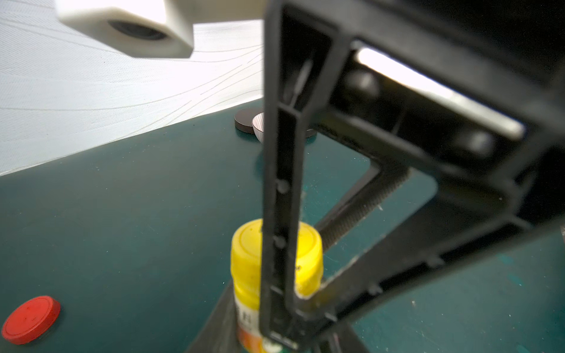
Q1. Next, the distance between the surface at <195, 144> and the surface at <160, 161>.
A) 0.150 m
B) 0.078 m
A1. B)

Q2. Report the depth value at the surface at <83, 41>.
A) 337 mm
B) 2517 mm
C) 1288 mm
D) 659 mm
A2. A)

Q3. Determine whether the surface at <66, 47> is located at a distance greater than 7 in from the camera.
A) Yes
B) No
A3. A)

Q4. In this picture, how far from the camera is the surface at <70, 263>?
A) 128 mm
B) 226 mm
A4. B)

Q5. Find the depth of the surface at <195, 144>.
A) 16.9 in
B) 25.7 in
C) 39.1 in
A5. A)

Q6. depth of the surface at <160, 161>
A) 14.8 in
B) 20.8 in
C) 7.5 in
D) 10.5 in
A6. A)

